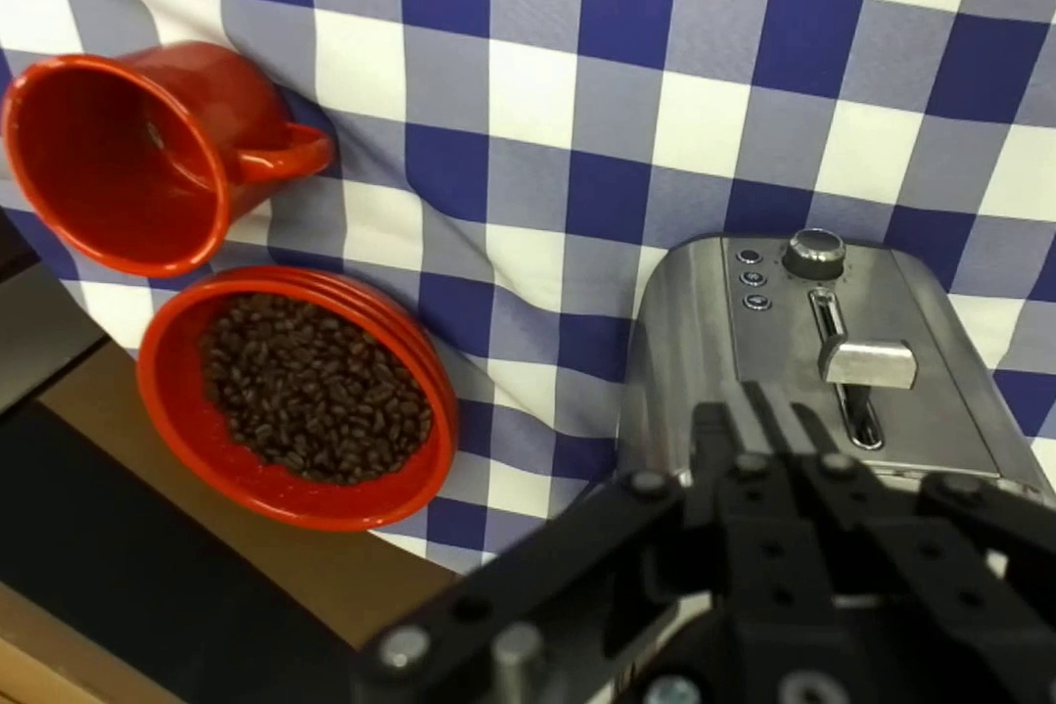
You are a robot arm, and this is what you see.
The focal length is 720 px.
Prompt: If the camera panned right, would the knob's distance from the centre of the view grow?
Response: no

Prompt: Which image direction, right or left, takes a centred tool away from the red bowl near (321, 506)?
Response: right

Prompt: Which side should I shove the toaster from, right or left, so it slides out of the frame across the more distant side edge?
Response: right

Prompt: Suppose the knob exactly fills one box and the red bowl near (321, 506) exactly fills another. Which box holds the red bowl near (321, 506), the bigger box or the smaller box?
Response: the bigger box

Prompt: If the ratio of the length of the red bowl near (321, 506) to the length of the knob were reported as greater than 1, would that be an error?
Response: no

